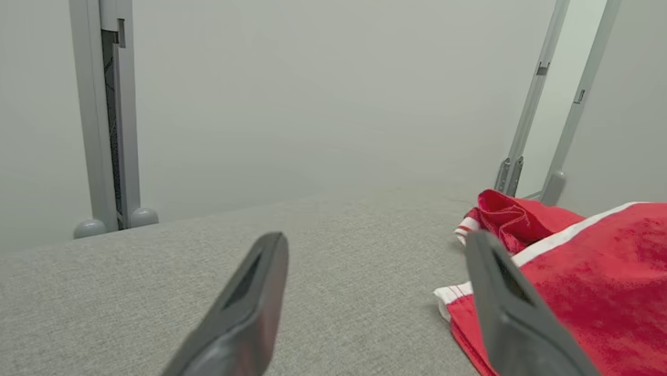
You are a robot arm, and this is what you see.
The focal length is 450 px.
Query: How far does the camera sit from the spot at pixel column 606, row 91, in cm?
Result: It's about 95.5 cm away.
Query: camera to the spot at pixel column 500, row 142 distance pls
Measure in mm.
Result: Around 1145 mm.
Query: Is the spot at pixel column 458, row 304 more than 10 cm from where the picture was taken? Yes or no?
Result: Yes
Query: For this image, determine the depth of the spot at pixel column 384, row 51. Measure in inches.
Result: That's 32.1 in.
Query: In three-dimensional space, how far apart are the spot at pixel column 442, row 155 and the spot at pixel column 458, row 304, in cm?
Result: Somewhere around 77.0 cm.
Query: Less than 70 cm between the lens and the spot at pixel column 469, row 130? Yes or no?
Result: No
